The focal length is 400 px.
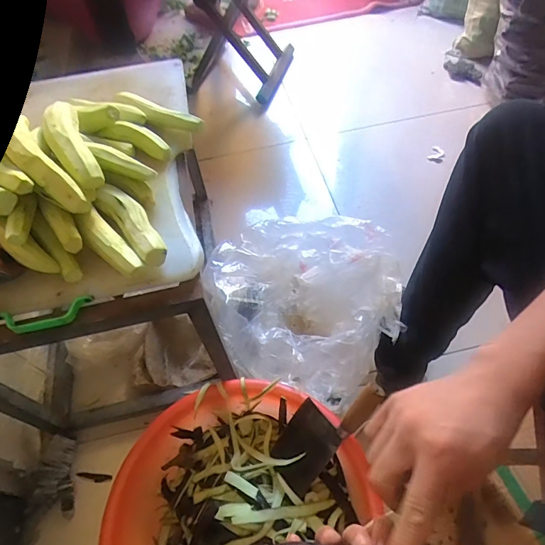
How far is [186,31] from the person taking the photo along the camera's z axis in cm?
180.1

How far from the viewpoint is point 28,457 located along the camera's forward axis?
31.30 inches

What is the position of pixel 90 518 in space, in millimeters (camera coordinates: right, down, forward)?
(-350, 473, 776)

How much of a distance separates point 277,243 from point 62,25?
1.240 metres

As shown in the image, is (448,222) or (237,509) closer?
(448,222)

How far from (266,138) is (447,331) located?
107.6 cm

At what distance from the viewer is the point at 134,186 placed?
60.4cm

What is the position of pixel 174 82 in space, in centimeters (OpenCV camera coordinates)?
(-20.0, -38.5, 81.8)

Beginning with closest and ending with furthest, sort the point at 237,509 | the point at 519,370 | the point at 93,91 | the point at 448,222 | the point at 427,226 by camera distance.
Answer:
the point at 519,370 → the point at 448,222 → the point at 237,509 → the point at 93,91 → the point at 427,226

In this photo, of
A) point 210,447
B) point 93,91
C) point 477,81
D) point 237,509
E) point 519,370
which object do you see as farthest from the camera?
point 477,81

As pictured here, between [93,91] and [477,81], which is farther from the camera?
[477,81]

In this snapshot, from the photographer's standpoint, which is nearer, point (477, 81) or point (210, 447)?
point (210, 447)

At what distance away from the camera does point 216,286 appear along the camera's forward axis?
2.720ft

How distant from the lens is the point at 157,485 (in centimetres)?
72.1

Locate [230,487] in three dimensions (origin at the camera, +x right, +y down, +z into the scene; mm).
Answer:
(-73, 371, 697)

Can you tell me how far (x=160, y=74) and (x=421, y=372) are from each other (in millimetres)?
783

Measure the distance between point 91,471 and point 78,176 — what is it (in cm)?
59.5

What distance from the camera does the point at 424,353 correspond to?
0.738 metres

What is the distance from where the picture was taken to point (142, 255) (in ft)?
1.721

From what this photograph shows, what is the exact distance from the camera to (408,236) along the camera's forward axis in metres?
1.202

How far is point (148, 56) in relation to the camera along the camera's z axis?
1.662 metres

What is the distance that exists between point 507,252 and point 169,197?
519mm

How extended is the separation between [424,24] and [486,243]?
1.475 m
